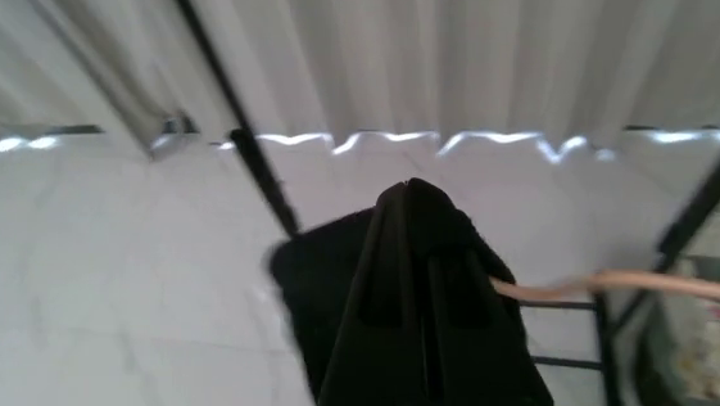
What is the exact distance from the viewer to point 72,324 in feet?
4.527

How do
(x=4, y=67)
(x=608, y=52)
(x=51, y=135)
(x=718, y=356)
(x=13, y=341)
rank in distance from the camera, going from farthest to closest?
(x=51, y=135)
(x=4, y=67)
(x=13, y=341)
(x=608, y=52)
(x=718, y=356)

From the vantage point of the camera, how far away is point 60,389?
1.238 metres

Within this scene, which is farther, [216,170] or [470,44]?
[216,170]

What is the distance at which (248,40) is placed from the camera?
1.398 metres

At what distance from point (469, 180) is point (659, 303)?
74.0 centimetres

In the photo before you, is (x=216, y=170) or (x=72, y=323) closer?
(x=72, y=323)

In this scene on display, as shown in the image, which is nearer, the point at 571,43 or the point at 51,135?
the point at 571,43

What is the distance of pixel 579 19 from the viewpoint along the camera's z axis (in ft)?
3.706

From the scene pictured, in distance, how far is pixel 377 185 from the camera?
152.0cm

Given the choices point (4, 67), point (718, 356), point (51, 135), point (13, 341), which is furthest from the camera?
point (51, 135)

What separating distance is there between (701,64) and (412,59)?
86.2 centimetres

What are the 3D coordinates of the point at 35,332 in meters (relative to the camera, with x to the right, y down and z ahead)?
(-1.066, 0.425, 1.384)

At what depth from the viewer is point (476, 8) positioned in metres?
1.179

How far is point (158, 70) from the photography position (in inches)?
60.45

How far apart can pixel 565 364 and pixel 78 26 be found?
72.11 inches

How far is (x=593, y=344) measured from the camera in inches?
41.92

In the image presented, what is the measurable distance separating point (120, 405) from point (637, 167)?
5.877 ft

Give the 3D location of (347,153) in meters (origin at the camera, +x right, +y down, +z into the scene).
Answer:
(-0.045, -0.193, 1.648)

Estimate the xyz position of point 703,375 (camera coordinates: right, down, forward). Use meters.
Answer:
(0.536, 0.269, 0.617)

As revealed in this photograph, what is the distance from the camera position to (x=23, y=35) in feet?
4.593

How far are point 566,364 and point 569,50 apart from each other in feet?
2.917

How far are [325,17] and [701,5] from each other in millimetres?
1029
